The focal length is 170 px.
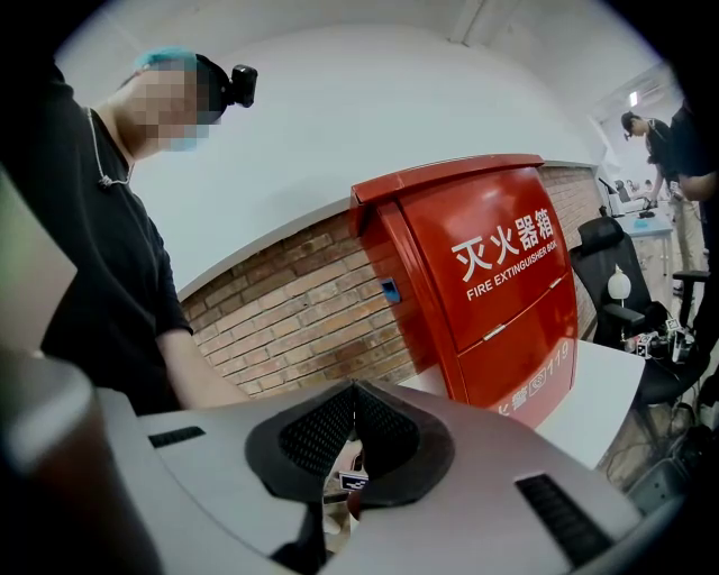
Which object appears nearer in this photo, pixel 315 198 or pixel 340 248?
pixel 315 198

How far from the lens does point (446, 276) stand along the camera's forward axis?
0.174 metres

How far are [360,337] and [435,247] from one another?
19.52 inches

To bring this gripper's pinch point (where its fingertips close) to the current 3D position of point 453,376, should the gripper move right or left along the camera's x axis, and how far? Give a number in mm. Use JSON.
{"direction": "right", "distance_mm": 123}

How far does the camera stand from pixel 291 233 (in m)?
0.518

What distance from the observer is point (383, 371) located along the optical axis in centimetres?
62.8

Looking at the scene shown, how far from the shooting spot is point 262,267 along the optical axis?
57.2 centimetres

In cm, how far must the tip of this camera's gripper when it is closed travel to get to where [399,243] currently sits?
13.5

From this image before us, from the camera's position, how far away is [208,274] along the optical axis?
0.459m

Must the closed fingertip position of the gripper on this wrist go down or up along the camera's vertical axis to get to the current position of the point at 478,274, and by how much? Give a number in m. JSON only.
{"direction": "up", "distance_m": 0.075}

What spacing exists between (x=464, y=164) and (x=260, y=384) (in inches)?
34.09

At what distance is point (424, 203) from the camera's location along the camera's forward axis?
0.170 meters

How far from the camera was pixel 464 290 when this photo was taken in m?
0.176

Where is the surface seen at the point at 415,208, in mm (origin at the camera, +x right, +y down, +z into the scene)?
(63, -93, 170)

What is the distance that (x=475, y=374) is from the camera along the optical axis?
182 mm

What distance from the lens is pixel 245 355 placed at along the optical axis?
1.907 ft

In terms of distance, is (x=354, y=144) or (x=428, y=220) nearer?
(x=428, y=220)

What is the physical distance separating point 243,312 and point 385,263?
59.5 cm

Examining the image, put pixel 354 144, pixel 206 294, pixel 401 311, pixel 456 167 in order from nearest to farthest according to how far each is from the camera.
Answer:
pixel 456 167 < pixel 401 311 < pixel 354 144 < pixel 206 294

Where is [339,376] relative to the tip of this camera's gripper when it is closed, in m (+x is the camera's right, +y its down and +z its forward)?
(-0.061, 0.269, 0.508)

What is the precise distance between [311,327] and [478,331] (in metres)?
0.529

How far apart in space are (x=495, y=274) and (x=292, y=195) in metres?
0.516

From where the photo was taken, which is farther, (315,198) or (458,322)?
(315,198)

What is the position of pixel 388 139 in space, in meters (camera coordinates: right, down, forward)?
(0.102, -0.514, 0.450)

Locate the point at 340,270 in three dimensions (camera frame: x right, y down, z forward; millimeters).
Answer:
(-59, -82, 598)

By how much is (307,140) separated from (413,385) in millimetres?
966

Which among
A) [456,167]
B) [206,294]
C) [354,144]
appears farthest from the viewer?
[206,294]
